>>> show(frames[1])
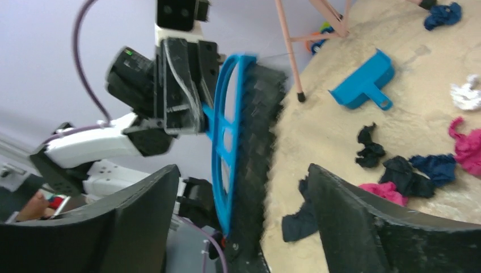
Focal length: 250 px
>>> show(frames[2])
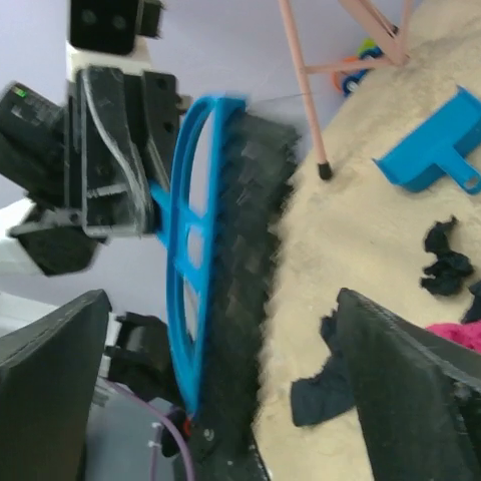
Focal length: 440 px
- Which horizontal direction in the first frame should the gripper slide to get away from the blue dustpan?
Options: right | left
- left
